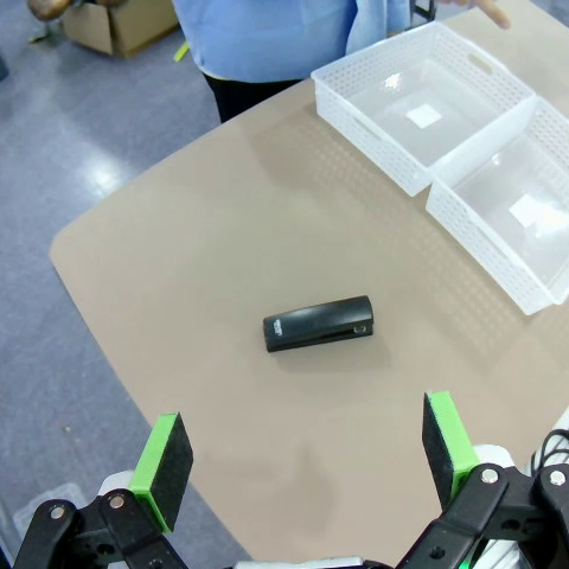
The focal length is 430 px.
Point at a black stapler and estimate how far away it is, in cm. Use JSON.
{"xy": [337, 320], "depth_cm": 43.3}
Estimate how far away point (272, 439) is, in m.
0.434
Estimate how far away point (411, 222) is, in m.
0.527
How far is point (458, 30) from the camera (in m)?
0.692
